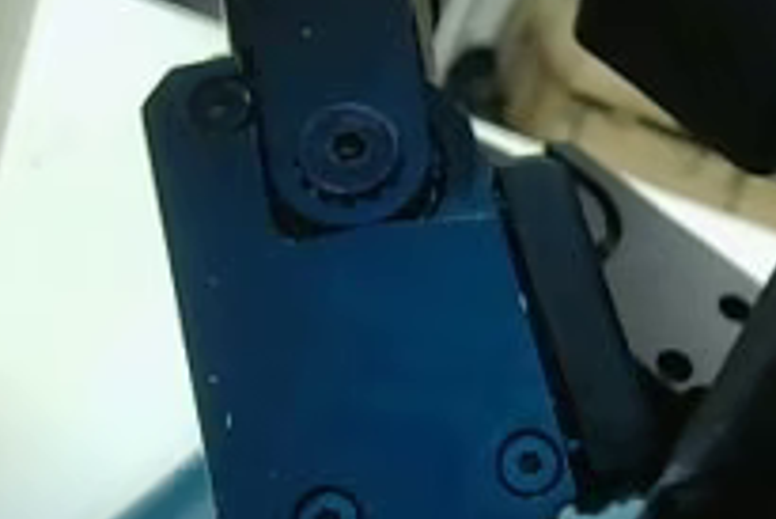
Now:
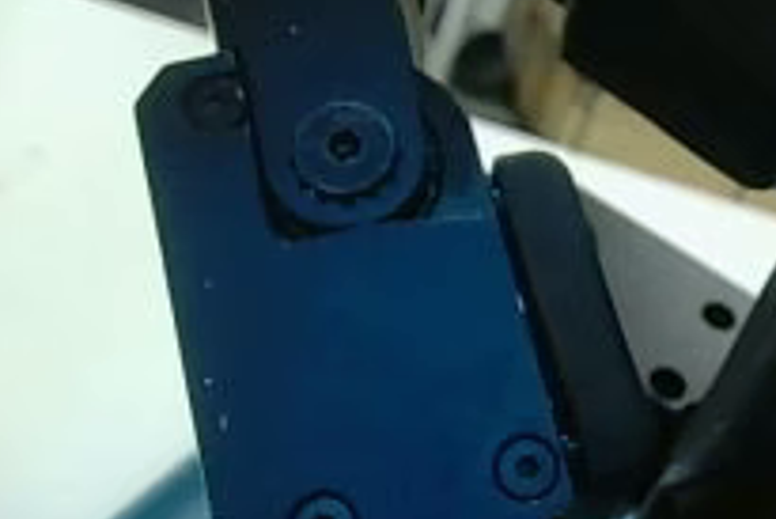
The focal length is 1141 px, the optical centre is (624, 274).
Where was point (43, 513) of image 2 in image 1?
[92, 475]
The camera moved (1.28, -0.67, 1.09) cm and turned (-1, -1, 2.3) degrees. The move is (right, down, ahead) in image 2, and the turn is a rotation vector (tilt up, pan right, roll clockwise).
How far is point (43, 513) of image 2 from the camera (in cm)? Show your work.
In image 1: (92, 475)
Lens distortion: small
Without the rotation = (92, 475) rotated by (1, 1, -2.3) degrees = (126, 474)
Shift in x = 126 - 43 = 83 px
Pixels from centre = 126 - 624 = -498 px
Depth = (focal length * move right - pixels from centre * move ahead) / shift = (1141 * 1.28 - (-498) * 1.09) / 83 = (1460.48 - (-542.82)) / 83 = 2003.3 / 83 = 24.1 cm
